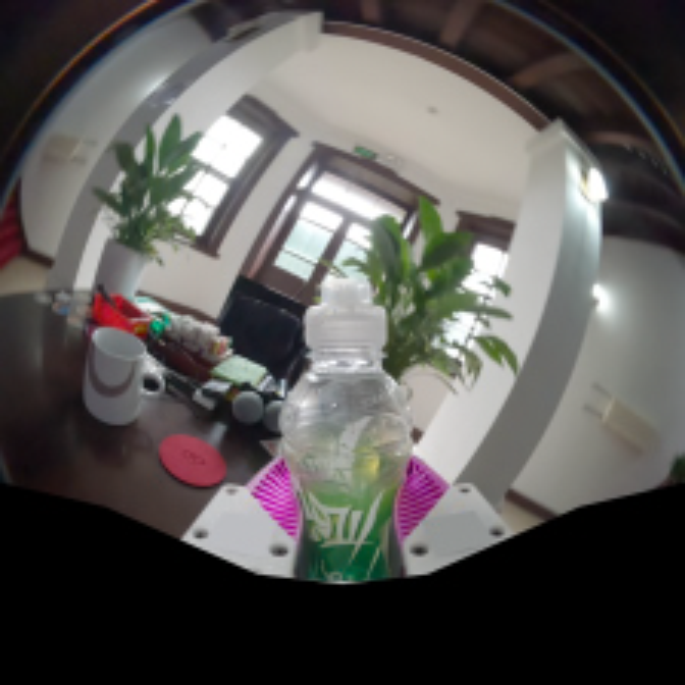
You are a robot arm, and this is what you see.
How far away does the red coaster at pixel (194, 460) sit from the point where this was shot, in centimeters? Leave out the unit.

26.1

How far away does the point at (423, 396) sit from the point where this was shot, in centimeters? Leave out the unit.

302.1

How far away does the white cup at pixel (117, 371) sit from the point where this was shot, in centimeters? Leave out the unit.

21.0

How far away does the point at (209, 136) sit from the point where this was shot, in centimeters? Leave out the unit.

219.7

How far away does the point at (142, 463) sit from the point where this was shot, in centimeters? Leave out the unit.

20.0

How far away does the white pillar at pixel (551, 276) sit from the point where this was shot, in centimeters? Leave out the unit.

87.1

